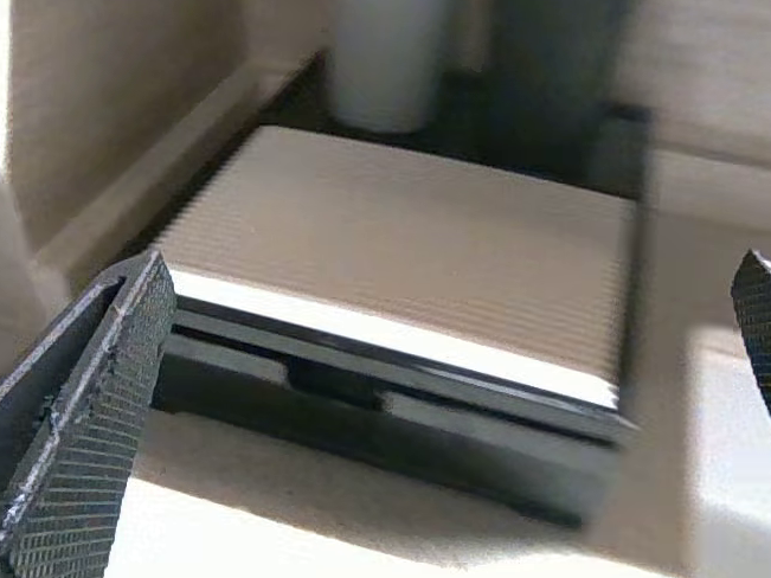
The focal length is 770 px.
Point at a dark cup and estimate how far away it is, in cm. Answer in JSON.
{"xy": [557, 36], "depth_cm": 37.4}
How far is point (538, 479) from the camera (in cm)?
30.8
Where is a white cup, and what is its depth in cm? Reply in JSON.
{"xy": [392, 12], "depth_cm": 37.1}
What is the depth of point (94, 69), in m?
0.367
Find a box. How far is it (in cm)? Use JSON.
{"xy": [415, 235], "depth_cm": 35.0}
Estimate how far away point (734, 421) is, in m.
0.401
